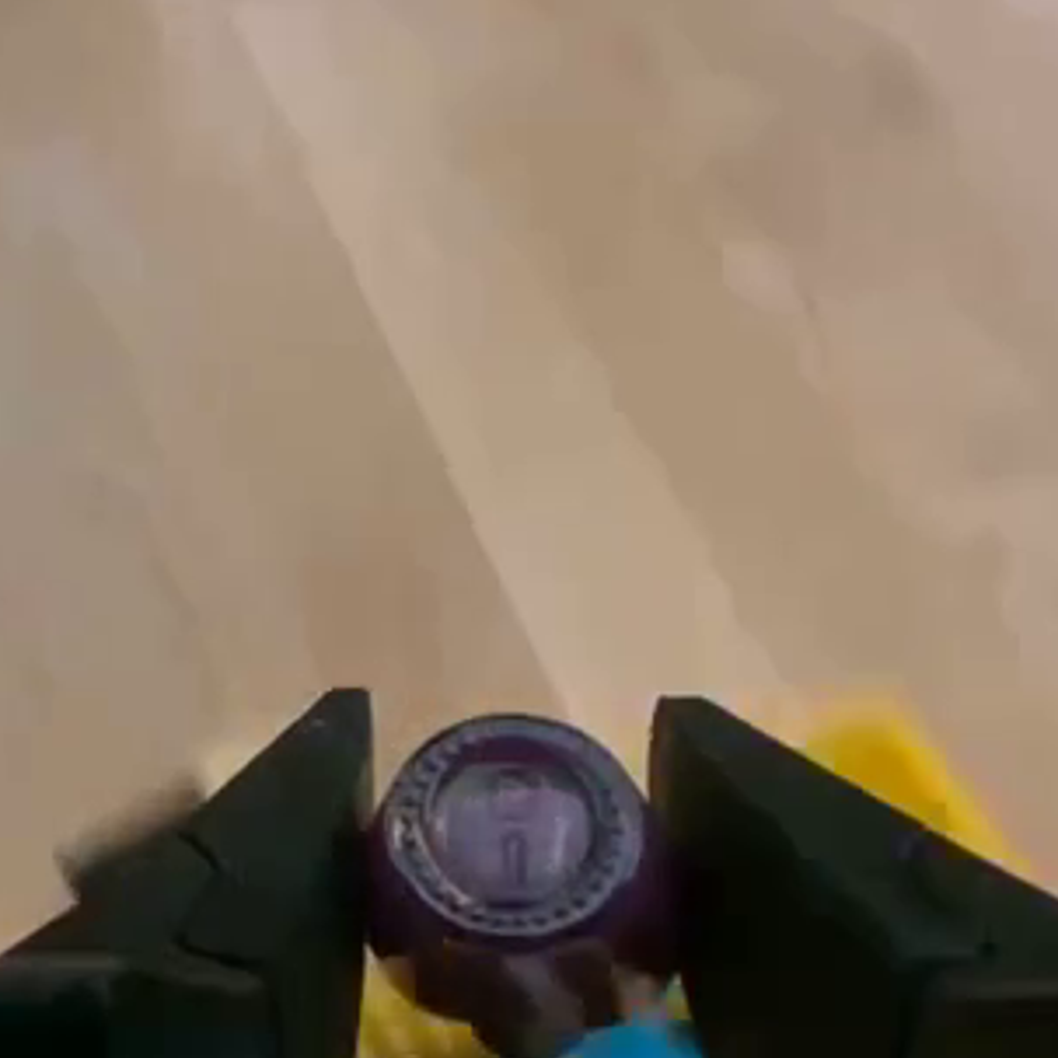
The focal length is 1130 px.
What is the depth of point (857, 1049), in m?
0.06
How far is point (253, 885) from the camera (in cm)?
6.6
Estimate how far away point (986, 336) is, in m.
0.28
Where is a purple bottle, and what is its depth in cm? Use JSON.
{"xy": [522, 937], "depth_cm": 7.8}
